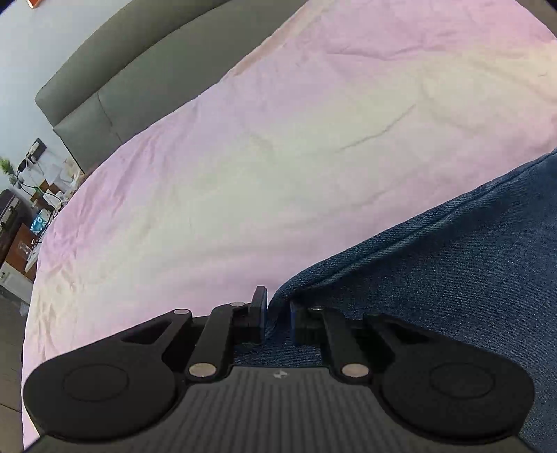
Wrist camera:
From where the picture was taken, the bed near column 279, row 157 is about 34.8 centimeters away.
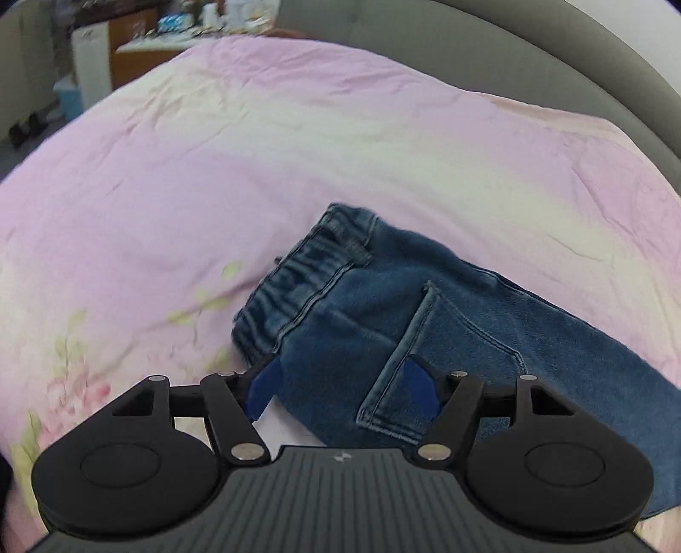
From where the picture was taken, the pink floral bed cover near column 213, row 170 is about 37.1 centimeters away.
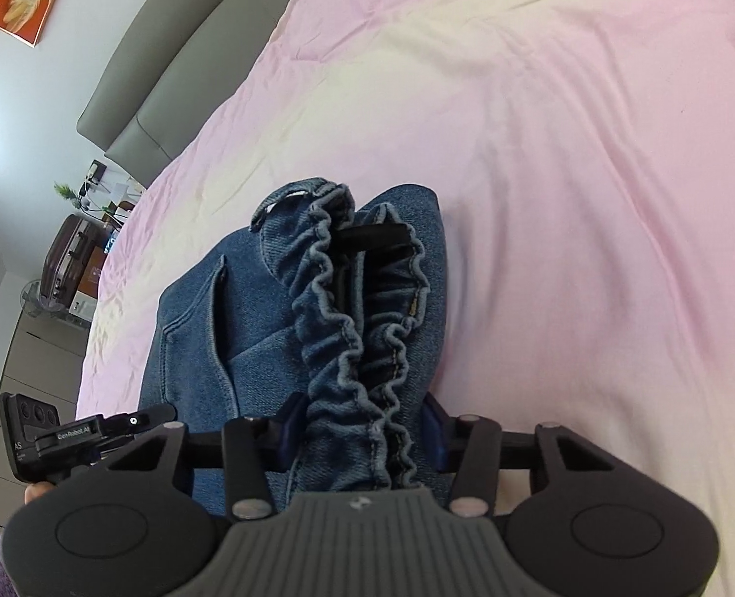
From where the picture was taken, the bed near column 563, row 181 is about 18.3 centimeters away.
